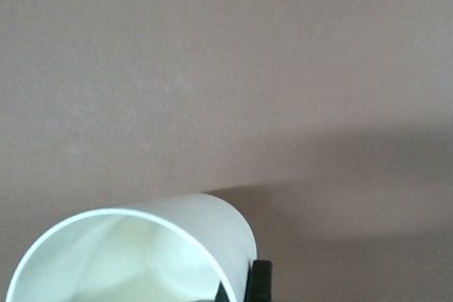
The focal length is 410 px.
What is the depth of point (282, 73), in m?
0.219
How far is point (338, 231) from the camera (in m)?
0.222
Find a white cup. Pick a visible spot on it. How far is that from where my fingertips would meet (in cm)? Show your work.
Where the fingertips would meet: at (247, 299), depth ≈ 16.4 cm
White cup: at (132, 272), depth ≈ 19.5 cm
Ahead = object depth - fingertip depth = 19.5 - 16.4 = 3.1 cm
Right of the fingertips ≈ -5.7 cm
Down from the fingertips ≈ -0.1 cm
Straight-line distance = √(ahead² + right² + down²) = √(3.1² + (-5.7)² + (-0.1)²) = 6.5 cm
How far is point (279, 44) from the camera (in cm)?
21.8
